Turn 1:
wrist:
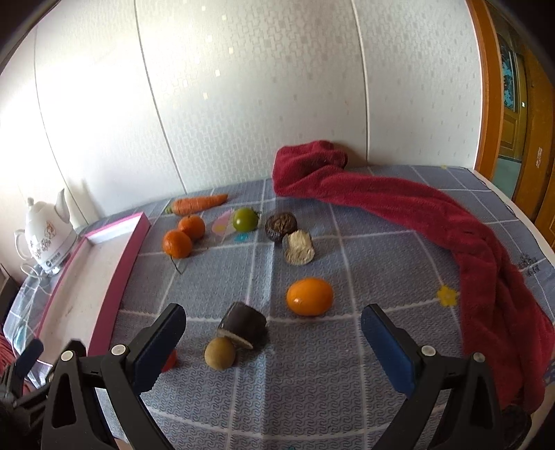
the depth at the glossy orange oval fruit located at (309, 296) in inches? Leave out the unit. 6.6
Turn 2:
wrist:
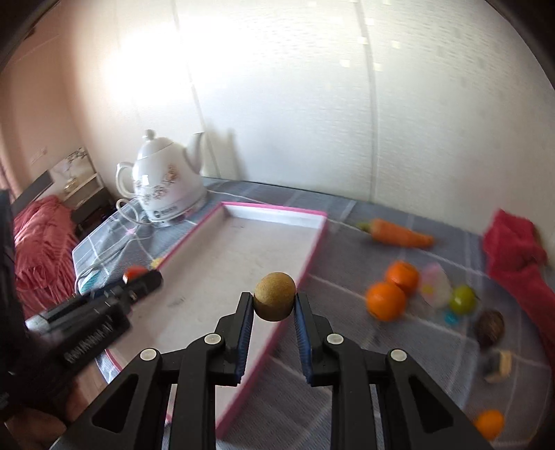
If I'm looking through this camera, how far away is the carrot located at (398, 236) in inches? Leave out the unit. 9.5
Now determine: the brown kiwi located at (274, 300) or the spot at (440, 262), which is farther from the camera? spot at (440, 262)
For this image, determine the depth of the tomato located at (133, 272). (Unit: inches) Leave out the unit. 6.1
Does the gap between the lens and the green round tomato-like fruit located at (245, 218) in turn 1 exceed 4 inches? yes
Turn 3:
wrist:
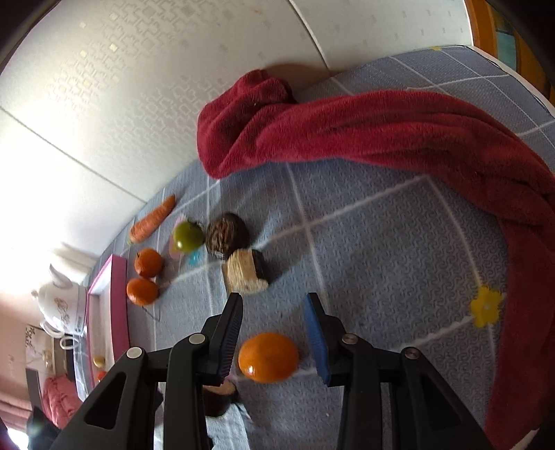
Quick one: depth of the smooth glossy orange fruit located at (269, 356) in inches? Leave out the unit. 4.4
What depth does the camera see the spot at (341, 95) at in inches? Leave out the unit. 7.9
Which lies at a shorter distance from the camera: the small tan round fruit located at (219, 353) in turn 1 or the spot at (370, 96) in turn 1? small tan round fruit located at (219, 353) in turn 1
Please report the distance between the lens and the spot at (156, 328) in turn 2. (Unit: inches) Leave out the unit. 8.7
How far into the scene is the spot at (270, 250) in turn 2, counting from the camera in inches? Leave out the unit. 11.4
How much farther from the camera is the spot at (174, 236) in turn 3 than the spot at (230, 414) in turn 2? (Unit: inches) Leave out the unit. 3.0
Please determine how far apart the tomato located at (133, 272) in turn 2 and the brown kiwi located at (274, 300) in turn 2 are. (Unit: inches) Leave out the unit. 5.1
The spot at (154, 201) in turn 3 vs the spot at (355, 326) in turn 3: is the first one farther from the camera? yes
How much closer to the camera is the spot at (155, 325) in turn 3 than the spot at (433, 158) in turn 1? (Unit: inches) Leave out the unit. 5.9
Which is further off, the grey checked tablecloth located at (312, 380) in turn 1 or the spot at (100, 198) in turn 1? spot at (100, 198) in turn 1
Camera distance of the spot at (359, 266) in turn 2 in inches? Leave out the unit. 9.6
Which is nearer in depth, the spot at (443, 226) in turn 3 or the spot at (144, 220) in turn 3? spot at (443, 226) in turn 3
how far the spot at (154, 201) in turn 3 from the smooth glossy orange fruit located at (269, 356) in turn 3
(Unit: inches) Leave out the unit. 13.2
